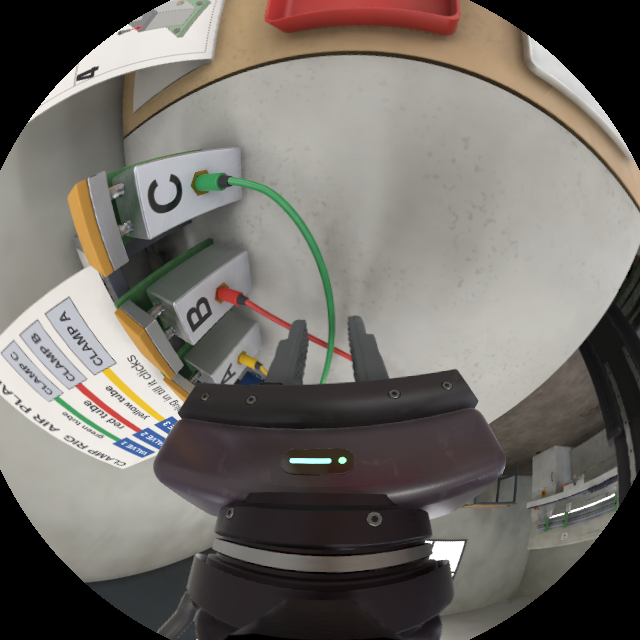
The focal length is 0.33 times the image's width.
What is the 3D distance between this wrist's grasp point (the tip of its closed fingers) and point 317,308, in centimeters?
7.1

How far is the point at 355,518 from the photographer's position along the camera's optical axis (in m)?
0.03

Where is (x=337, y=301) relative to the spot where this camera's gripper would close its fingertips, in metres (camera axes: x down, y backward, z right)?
(-0.026, -0.051, 0.012)

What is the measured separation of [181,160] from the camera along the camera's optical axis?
96 millimetres

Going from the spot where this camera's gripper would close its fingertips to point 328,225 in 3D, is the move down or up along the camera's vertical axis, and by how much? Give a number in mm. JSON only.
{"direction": "up", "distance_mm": 86}

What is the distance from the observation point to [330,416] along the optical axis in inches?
2.43

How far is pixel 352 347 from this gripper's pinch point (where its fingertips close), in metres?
0.04

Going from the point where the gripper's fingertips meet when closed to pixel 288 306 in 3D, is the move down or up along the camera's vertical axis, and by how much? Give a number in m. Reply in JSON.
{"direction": "up", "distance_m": 0.023}

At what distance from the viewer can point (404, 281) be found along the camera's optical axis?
17.1cm

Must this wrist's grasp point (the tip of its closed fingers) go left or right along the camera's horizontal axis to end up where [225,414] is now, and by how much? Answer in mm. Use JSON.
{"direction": "left", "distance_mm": 39}

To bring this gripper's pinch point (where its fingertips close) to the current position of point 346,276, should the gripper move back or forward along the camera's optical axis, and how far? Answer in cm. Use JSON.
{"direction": "forward", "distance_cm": 2.8}

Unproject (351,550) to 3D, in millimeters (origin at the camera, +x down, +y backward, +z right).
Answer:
(43, -22, 6)

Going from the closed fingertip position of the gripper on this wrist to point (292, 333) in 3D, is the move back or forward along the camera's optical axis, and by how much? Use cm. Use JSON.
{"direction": "back", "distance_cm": 2.3}

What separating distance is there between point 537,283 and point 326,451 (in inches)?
8.01

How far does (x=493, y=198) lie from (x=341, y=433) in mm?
170

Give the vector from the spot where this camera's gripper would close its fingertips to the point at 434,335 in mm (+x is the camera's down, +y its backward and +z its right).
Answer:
(8, -28, 109)

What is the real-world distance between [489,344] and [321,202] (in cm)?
21.0

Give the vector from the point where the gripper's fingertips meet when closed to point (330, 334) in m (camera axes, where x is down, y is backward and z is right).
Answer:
(0.005, -0.017, 0.003)

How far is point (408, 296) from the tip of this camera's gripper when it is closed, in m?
0.08

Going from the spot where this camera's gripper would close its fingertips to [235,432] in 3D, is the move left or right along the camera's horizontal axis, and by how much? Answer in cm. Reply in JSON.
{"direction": "left", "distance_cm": 3.2}
